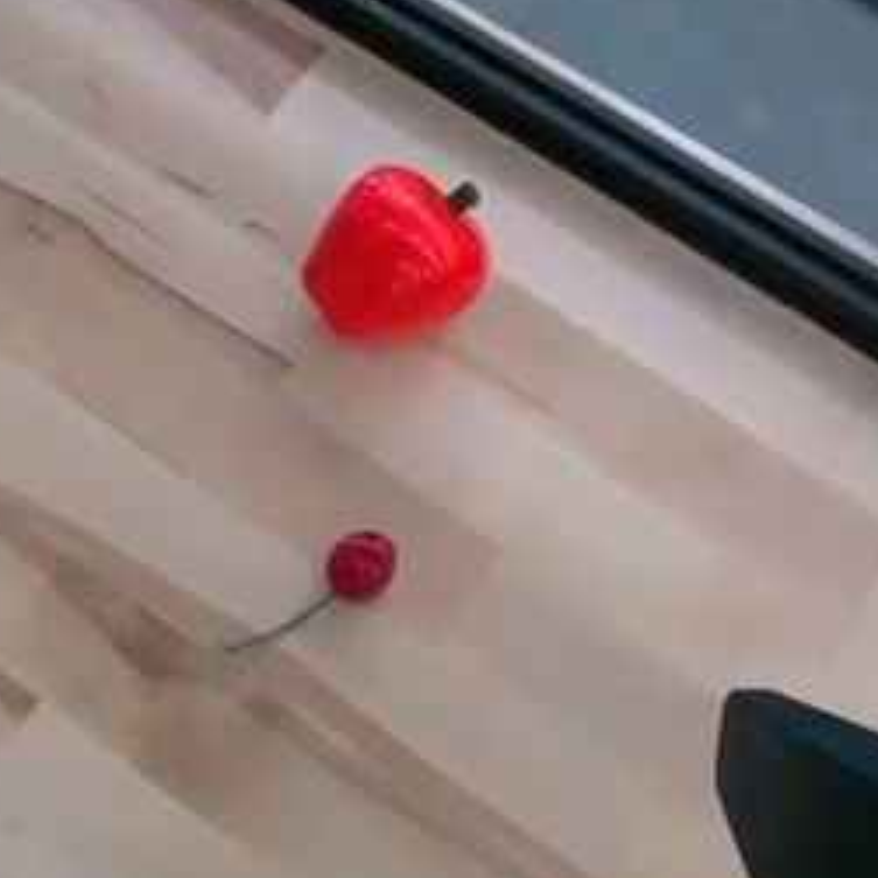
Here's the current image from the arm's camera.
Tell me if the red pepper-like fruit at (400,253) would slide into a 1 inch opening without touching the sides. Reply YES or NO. NO.
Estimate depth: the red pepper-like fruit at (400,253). It's roughly 14.5 inches from the lens.
